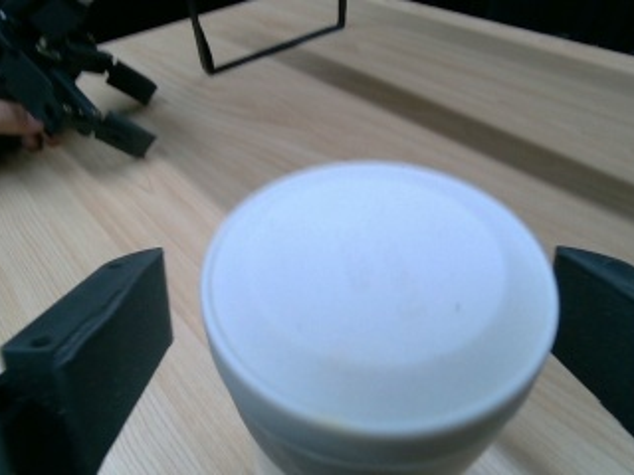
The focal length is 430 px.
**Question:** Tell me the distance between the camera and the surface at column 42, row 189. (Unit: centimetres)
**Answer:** 30.6 cm

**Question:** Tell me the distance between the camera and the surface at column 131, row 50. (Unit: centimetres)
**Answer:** 47.9 cm

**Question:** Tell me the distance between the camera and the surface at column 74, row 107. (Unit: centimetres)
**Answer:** 30.5 cm

